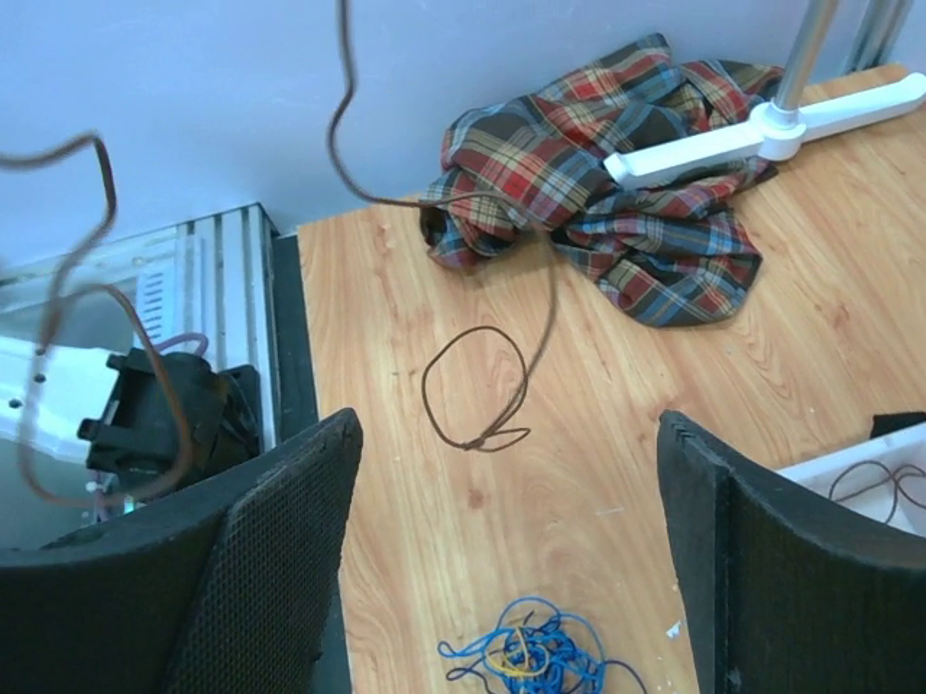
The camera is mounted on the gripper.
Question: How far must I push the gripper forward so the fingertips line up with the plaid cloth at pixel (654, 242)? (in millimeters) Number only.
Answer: 334

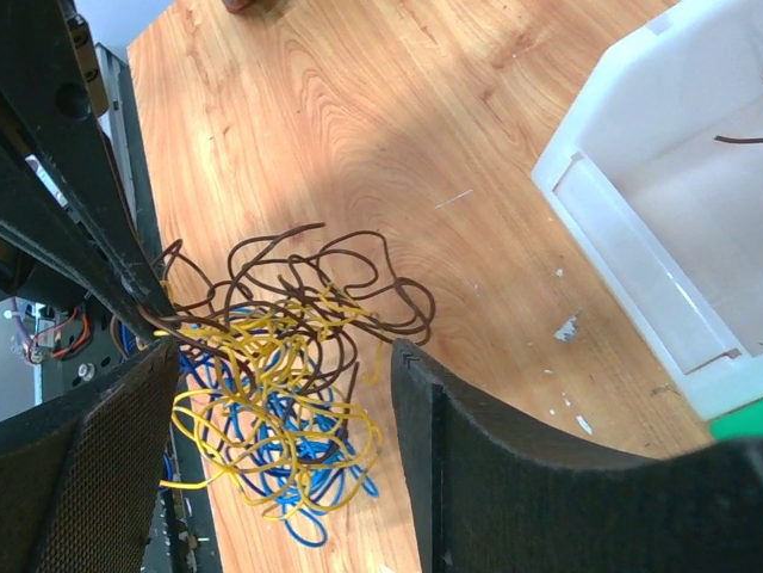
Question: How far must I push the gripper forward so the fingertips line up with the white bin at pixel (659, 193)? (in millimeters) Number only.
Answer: 98

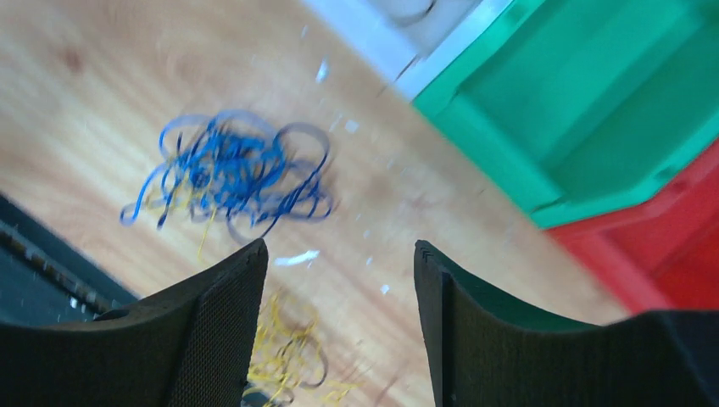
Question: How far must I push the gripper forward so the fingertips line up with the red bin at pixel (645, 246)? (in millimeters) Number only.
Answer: 68

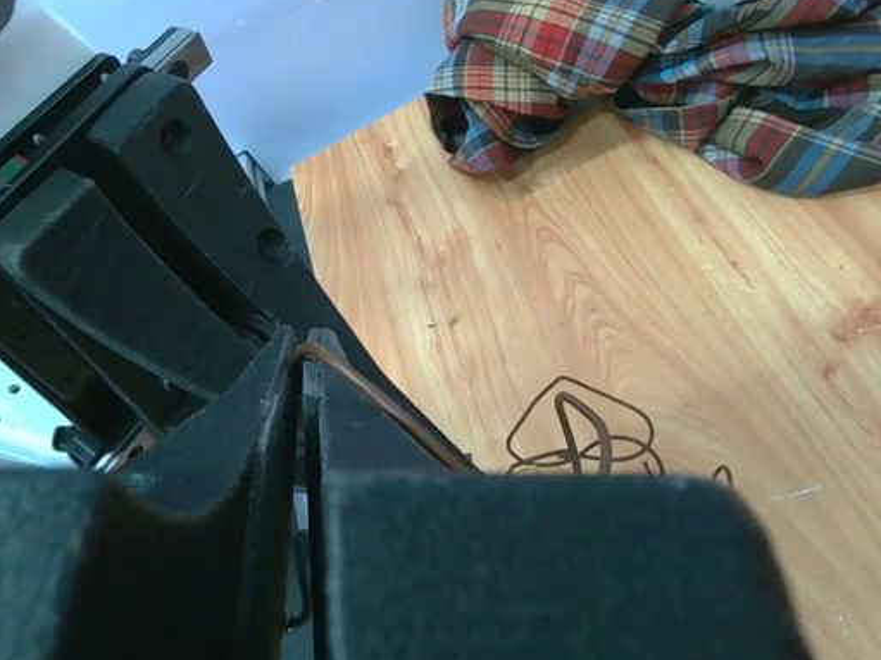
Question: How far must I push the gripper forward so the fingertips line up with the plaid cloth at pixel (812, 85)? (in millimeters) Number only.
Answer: 269

